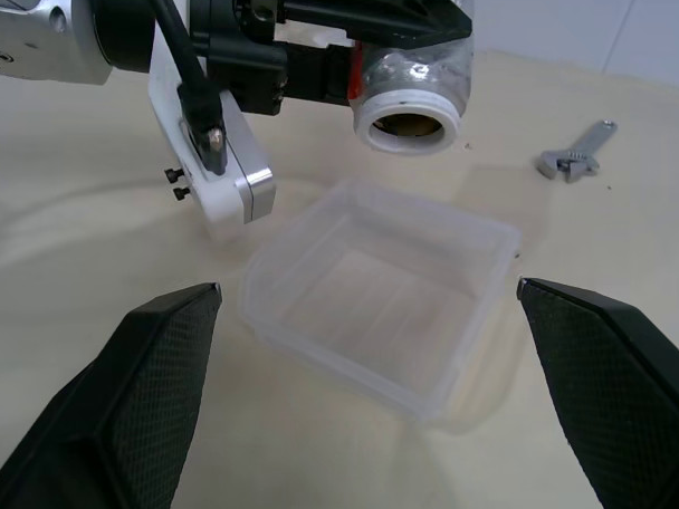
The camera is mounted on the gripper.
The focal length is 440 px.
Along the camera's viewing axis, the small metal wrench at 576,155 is 36 centimeters out.
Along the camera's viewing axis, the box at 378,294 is 25 centimeters out.
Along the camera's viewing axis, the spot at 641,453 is 6 centimeters out.
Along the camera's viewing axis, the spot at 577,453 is 8 centimeters out.
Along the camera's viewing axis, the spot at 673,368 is 6 centimeters out.
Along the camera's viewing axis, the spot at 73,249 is 26 centimeters out.
